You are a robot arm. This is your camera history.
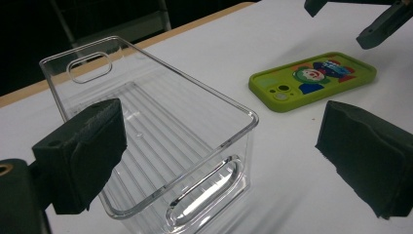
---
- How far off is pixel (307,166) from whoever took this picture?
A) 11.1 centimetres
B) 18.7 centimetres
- B)
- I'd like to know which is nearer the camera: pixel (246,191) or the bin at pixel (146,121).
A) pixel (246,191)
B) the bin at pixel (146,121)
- A)
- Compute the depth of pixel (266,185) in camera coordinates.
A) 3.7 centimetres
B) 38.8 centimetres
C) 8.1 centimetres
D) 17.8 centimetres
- D)
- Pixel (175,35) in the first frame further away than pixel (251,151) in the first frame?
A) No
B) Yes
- B)
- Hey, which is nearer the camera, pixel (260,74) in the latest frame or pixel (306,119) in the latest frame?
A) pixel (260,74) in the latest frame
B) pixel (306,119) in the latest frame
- B)
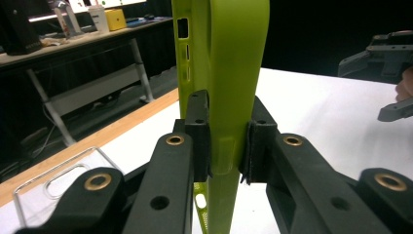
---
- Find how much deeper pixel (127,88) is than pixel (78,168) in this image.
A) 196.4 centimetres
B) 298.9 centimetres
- A)
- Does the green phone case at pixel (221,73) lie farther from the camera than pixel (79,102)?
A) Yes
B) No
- B)
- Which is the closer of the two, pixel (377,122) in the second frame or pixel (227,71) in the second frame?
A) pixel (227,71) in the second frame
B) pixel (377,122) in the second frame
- A)
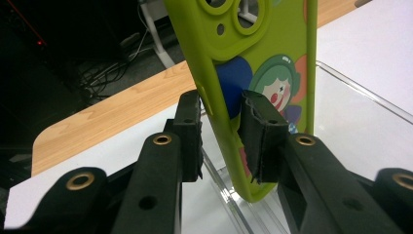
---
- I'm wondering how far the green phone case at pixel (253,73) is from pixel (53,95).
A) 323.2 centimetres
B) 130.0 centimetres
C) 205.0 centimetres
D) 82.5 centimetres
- B)
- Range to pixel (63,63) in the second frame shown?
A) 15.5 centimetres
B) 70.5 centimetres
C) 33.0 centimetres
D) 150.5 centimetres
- D)
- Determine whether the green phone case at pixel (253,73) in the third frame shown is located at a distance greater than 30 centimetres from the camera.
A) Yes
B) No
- B)
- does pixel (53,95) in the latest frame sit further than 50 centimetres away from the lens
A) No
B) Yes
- B)
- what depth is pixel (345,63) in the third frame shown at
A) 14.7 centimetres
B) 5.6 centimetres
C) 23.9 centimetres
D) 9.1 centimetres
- C)
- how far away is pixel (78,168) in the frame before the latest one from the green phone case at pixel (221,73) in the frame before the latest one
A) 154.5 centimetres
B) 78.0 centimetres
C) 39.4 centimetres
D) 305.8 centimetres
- C)
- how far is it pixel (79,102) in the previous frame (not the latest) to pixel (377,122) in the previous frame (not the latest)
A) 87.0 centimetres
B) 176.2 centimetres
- B)
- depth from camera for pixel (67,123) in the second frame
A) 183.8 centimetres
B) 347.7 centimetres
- A)
